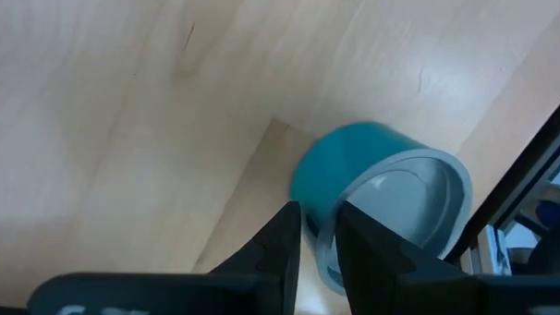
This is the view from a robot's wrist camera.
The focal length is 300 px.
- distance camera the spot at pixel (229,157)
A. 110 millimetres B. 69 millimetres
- A
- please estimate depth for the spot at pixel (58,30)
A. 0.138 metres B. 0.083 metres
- B
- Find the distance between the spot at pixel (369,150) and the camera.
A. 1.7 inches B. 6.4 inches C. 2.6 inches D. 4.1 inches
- D
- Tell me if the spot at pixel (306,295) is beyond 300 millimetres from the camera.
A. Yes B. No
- B
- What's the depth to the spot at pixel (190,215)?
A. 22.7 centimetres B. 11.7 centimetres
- B
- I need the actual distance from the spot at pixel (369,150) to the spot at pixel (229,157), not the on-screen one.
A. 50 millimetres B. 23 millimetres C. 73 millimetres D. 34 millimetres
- A
